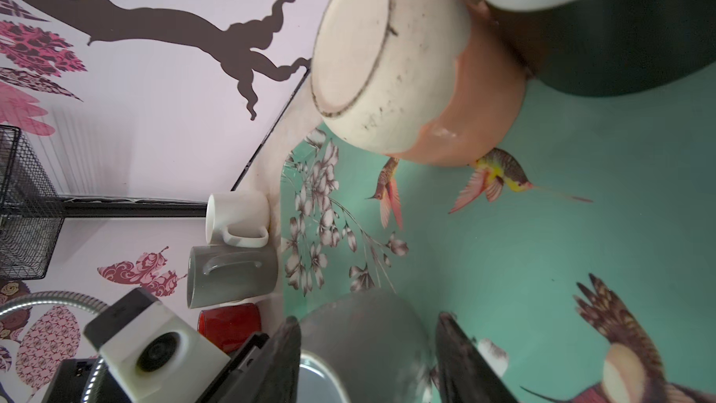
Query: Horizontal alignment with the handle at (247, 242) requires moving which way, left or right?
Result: left
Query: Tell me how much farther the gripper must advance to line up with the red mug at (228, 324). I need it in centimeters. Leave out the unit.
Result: 22.7
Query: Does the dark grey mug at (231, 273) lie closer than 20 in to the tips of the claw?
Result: Yep
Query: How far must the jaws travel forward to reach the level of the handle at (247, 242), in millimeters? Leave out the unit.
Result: 265
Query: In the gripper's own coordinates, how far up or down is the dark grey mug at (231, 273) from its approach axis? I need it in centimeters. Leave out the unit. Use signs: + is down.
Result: 19.7
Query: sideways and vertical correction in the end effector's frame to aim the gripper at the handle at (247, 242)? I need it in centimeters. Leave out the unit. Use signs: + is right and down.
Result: [-19.0, 17.8]
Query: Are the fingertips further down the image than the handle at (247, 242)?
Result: Yep
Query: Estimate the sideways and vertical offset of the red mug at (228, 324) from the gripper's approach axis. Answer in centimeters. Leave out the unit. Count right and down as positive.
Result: [-23.1, 30.6]
